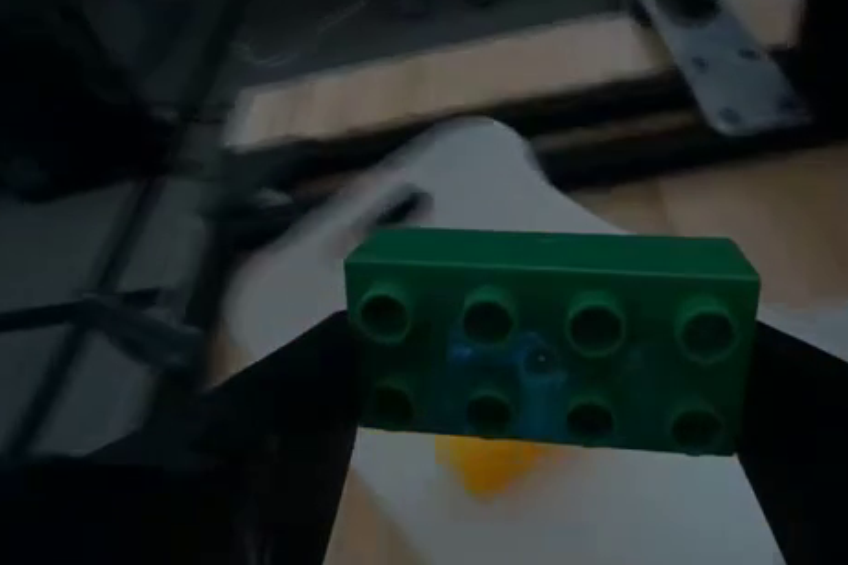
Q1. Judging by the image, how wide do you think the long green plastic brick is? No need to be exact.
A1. approx. 3 cm

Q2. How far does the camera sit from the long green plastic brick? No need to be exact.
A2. approx. 9 cm

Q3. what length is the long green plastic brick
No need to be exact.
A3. approx. 6 cm

